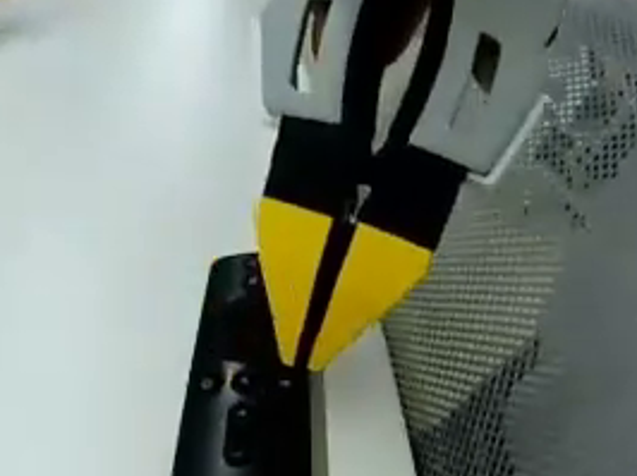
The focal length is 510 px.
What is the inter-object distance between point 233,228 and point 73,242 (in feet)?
0.249

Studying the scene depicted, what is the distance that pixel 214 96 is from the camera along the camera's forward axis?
0.389 meters

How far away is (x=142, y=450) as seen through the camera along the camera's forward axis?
13.4 cm

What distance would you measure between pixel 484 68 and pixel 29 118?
1.068 ft

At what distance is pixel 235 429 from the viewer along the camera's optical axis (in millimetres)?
122

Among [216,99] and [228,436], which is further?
[216,99]

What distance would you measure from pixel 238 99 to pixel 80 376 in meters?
0.284

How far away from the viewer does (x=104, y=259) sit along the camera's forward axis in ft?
0.671

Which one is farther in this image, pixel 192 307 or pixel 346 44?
pixel 192 307

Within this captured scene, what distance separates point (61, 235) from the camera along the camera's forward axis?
0.213m

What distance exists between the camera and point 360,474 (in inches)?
5.54

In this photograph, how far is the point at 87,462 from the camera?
12.6 cm

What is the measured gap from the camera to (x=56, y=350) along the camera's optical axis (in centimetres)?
15.9

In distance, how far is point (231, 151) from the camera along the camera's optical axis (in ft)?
1.005

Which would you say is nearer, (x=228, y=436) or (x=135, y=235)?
(x=228, y=436)

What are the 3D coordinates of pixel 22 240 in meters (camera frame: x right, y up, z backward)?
(-0.135, 0.000, -0.205)

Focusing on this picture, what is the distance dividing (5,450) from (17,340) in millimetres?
48

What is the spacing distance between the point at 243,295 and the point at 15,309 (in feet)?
0.310

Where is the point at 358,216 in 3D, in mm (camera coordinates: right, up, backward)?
(10, 5, -125)

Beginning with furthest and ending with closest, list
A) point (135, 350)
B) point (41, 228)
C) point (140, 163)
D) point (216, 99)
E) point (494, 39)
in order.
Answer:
1. point (216, 99)
2. point (140, 163)
3. point (41, 228)
4. point (135, 350)
5. point (494, 39)

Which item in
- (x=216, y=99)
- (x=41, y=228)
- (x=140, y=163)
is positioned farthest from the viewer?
(x=216, y=99)

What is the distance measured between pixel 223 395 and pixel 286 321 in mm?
27

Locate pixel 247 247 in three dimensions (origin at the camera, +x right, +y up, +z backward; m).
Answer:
(-0.032, -0.004, -0.227)
